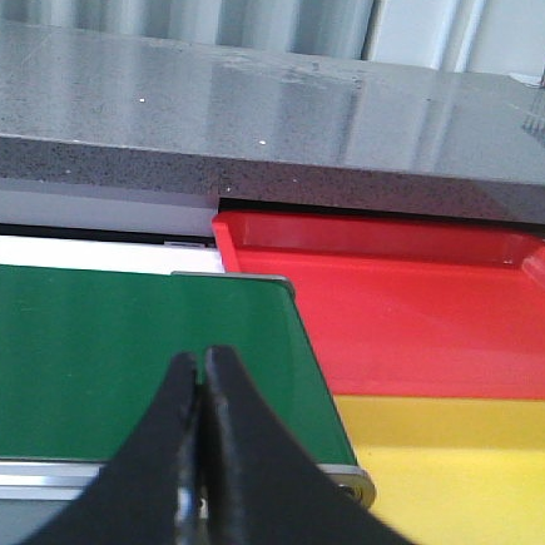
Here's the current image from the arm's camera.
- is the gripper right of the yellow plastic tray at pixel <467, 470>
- no
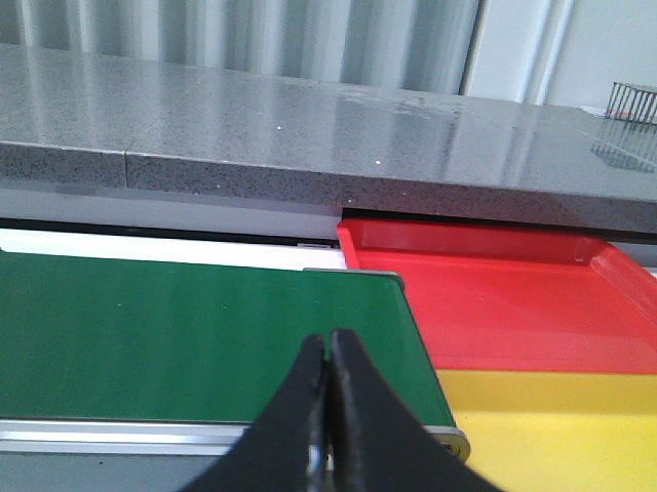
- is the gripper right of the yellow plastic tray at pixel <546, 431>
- no
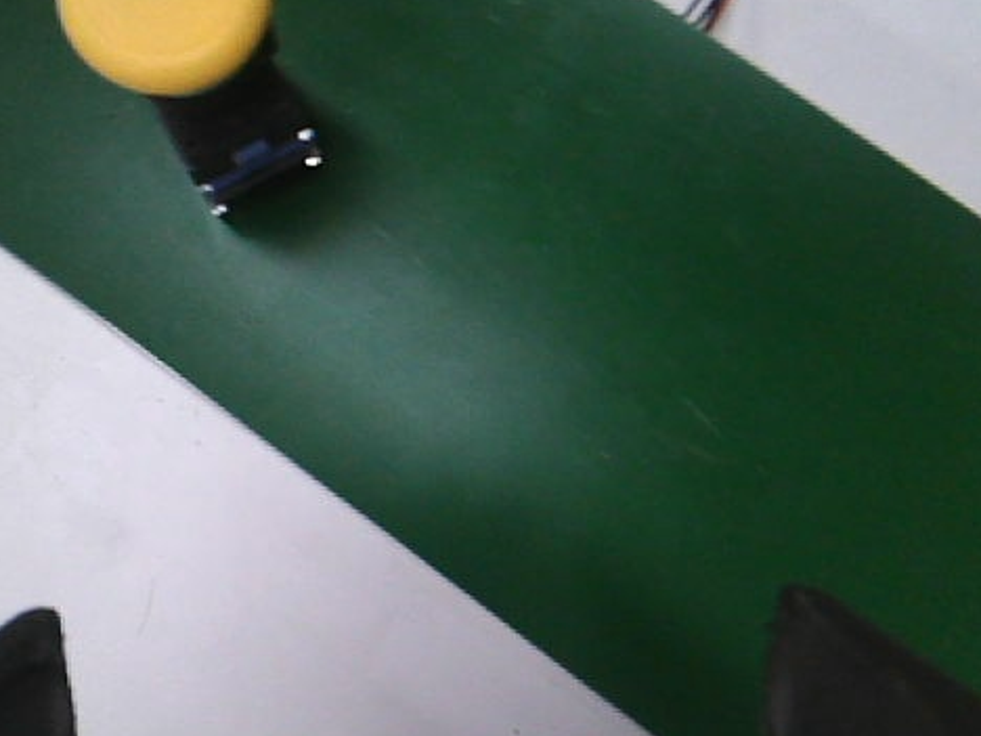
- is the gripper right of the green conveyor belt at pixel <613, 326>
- no
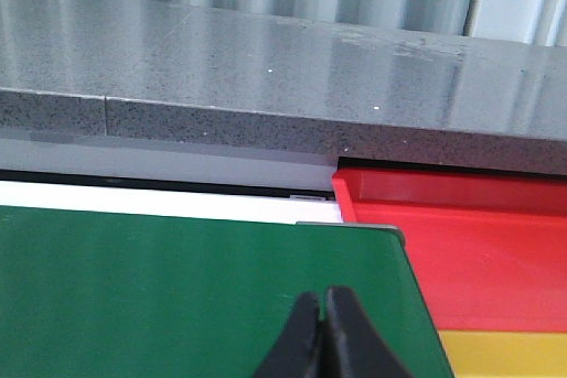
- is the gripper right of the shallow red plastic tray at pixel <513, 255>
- no
